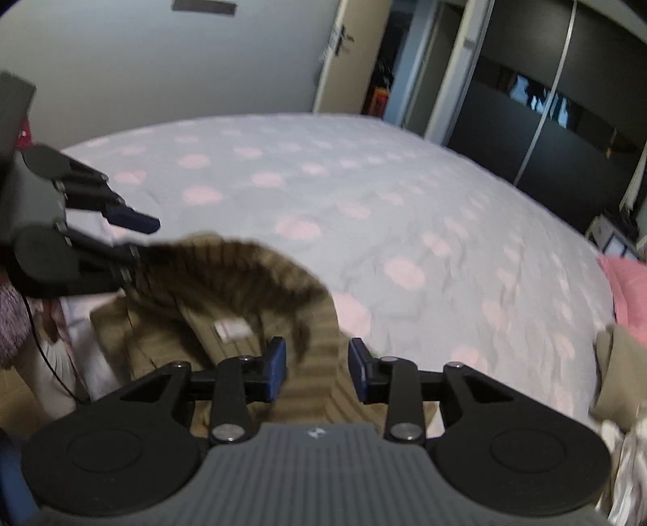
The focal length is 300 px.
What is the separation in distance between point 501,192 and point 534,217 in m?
0.185

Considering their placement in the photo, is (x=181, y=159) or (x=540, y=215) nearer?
(x=181, y=159)

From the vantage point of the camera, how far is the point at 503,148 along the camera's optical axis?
5.600ft

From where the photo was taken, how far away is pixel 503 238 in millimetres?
699

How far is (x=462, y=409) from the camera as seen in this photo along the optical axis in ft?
0.206

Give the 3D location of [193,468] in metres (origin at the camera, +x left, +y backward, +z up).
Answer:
(0.023, -0.045, -0.036)

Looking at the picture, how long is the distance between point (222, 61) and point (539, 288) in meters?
1.906

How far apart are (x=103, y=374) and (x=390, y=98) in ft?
11.267

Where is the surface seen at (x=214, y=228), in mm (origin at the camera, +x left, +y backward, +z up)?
(155, -431, 71)

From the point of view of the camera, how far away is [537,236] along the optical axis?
0.814 m

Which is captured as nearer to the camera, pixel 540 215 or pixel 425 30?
pixel 540 215

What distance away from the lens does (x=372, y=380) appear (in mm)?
89

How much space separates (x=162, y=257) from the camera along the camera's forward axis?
22.8cm

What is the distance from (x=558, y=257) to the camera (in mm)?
740

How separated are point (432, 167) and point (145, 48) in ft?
5.091

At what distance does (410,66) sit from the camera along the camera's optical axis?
246.7cm

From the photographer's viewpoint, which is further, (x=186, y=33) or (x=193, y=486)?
(x=186, y=33)
